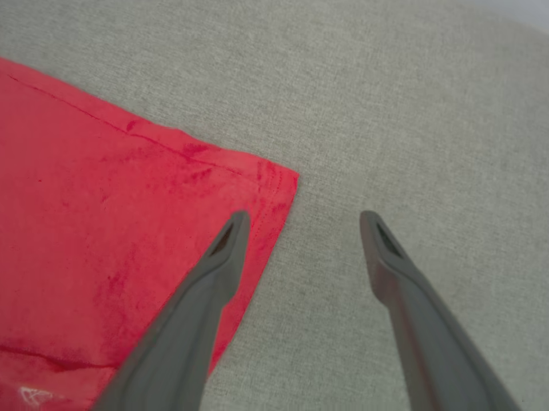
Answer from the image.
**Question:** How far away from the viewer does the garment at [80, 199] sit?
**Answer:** 17.2 centimeters

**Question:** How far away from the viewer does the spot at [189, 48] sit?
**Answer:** 19.0 centimeters

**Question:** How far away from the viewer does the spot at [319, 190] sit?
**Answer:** 17.7 centimeters

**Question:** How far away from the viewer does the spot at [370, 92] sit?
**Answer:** 19.0 centimeters

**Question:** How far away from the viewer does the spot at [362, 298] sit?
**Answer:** 17.0 centimeters

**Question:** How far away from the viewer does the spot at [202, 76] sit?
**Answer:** 18.7 centimeters

